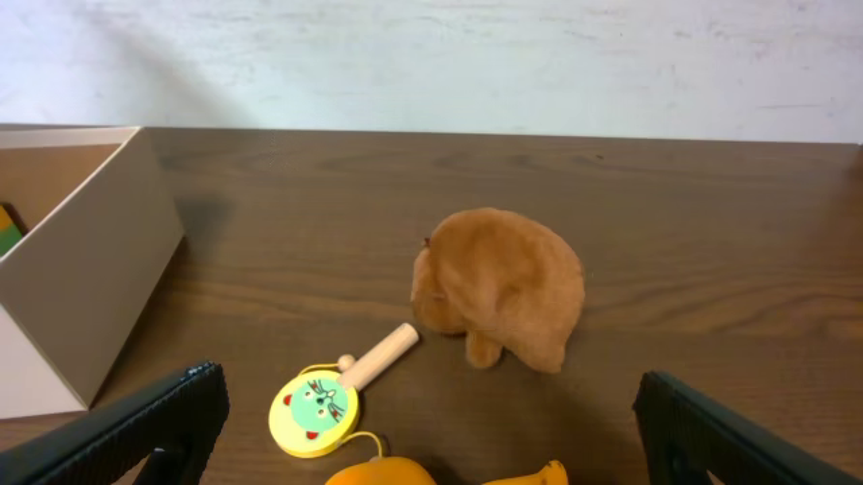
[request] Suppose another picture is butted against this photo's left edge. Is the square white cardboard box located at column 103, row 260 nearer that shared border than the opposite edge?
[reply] yes
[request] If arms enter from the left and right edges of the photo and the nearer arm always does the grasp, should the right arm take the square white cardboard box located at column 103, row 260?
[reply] no
